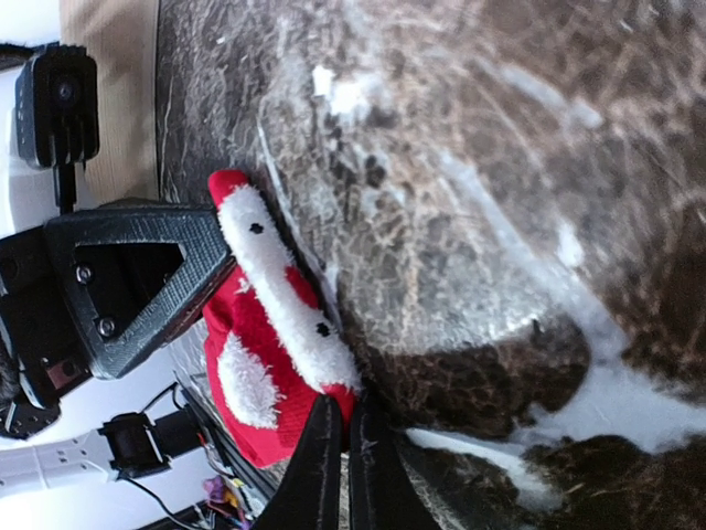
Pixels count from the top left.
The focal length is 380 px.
### What's the depth to the point at [142, 285]? (in centimetres) Roughly is fine. Use a full sentence.
In camera coordinates, the point at [142, 285] has a depth of 14 centimeters.

### I wonder if the point at [199, 327] is further away from the camera than the point at [464, 360]. Answer yes or no.
Yes

### What's the distance from my viewpoint to the point at [360, 362]? (in centimetres) Roughly is fine. Use a full sentence.
The distance between the lens and the point at [360, 362] is 9 centimeters.

### Which is closer to the camera if you compare the point at [47, 215] and the point at [459, 381]? Use a full sentence.
Of the point at [47, 215] and the point at [459, 381], nearest the camera position is the point at [459, 381].

### Report the depth value at the point at [387, 252]. (in centimetres) Roughly is fine. Use a full sentence.
The point at [387, 252] lies at roughly 7 centimeters from the camera.

### How far is the point at [387, 252] from the point at [47, 215]? (in centimetres) Roughly is fine. Use a full sentence.
The vector from the point at [387, 252] to the point at [47, 215] has a length of 17 centimeters.

### What's the straight distance from the point at [199, 327] over to the point at [464, 360]? (in centimetres) Roughly is fine. Use a full sentence.
A string stretched from the point at [199, 327] to the point at [464, 360] would measure 23 centimeters.

### Q: distance between the point at [142, 285] and the point at [459, 381]? (in centimetres) Roughly is fine. Use a full sentence.
The point at [459, 381] lies at a distance from the point at [142, 285] of about 12 centimeters.

